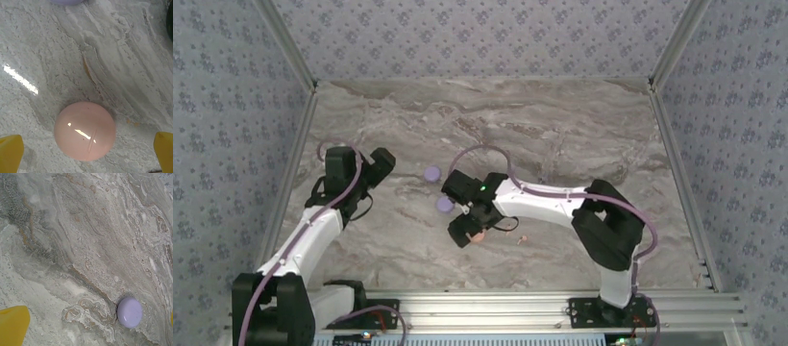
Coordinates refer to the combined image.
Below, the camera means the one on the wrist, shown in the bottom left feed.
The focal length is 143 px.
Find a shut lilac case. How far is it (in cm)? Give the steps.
Position in the image: (129, 312)
Edge pixels: (129, 297), (129, 328)
Size in the image = 328 - 297 = 31 px
True size ~ 4.9 cm
Distance from the camera = focal length * true size / size in the image = 143 * 4.9 / 31 = 22.6 cm
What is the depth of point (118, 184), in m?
0.296
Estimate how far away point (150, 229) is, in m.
0.334
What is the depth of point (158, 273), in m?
0.325
